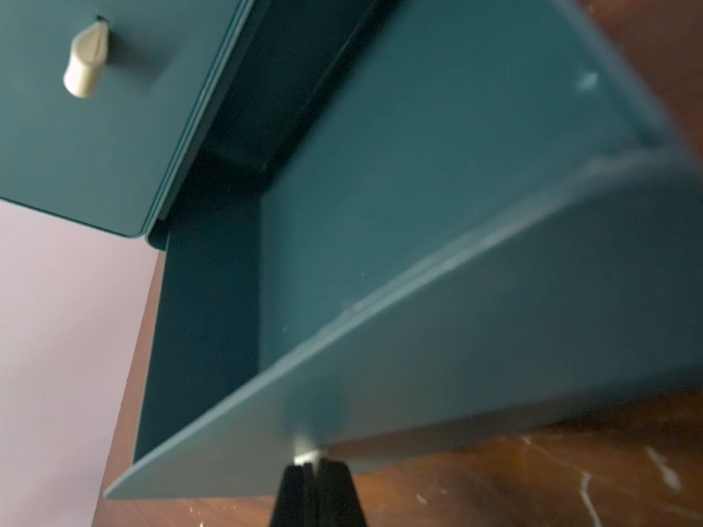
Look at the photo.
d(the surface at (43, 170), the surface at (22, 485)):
24.2 inches.
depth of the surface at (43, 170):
5.9 inches.
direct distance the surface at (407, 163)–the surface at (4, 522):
29.1 inches.
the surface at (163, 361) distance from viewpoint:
6.4 inches.
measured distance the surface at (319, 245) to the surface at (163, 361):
3.3 inches.
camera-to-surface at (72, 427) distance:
22.3 inches.
